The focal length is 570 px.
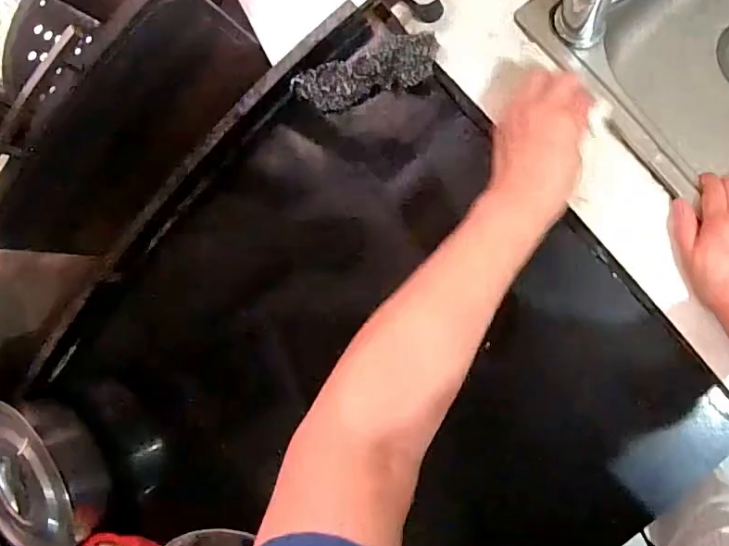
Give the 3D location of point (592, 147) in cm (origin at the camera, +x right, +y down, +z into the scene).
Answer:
(20.0, -11.2, 46.8)

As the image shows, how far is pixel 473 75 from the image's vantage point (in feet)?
1.629

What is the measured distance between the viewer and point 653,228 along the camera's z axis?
45.5cm

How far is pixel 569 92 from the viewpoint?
1.353 ft

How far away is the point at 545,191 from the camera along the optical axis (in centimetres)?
41.7

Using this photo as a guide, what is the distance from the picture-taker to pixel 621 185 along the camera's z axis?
1.512 feet

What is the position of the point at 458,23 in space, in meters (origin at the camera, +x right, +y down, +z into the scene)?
(0.080, -0.235, 0.496)

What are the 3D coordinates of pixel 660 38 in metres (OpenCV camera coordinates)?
(0.345, -0.287, 0.578)

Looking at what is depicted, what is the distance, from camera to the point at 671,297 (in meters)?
0.455

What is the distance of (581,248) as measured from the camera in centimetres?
48.0

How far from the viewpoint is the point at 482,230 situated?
397mm

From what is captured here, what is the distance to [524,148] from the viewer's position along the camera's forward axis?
0.421 m
